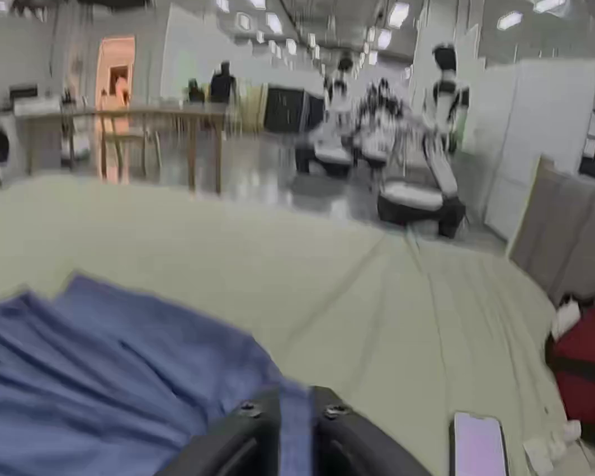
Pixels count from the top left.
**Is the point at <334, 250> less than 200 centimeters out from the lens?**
yes

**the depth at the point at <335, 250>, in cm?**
79 centimeters

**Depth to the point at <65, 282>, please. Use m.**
0.48 meters

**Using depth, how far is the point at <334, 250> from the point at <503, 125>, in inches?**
116 inches

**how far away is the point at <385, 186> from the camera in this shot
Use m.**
2.50 meters

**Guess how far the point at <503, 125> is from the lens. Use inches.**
104 inches

